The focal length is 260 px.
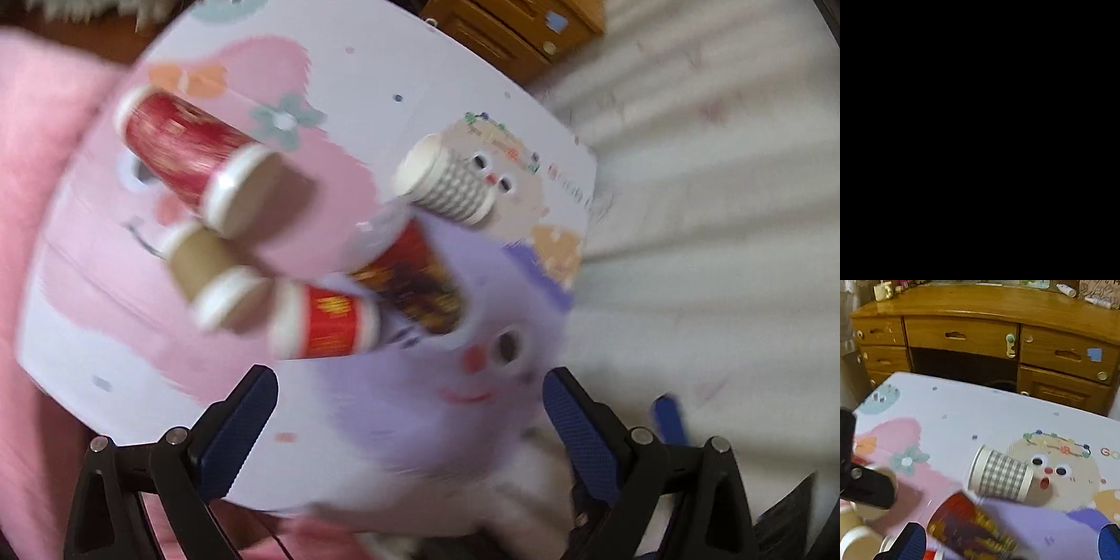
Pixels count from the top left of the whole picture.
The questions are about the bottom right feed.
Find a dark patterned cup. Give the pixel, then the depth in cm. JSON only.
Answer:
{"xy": [972, 534], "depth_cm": 33.1}

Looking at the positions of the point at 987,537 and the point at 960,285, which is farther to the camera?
the point at 960,285

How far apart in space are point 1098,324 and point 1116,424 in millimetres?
637

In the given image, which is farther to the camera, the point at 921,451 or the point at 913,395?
the point at 913,395

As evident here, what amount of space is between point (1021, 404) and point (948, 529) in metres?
0.390

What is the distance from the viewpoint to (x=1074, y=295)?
1381 mm

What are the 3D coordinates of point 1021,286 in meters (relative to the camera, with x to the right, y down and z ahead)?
(0.246, -0.888, 1.510)

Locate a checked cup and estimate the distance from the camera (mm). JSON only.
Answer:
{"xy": [1001, 474], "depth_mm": 429}

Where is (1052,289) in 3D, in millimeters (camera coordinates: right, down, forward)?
(457, -898, 1522)

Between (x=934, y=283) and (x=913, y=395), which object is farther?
(x=934, y=283)

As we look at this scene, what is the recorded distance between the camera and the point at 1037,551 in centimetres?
36.3

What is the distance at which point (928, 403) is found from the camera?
0.664 meters

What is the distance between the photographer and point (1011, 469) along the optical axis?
430 mm

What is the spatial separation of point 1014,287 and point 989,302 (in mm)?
417

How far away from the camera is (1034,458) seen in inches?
20.02

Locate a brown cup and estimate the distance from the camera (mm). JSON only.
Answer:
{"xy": [852, 534], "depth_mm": 319}

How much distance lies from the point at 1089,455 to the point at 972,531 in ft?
1.018

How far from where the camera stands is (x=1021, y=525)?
402mm

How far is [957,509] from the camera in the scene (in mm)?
350

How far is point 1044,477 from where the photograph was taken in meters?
0.473
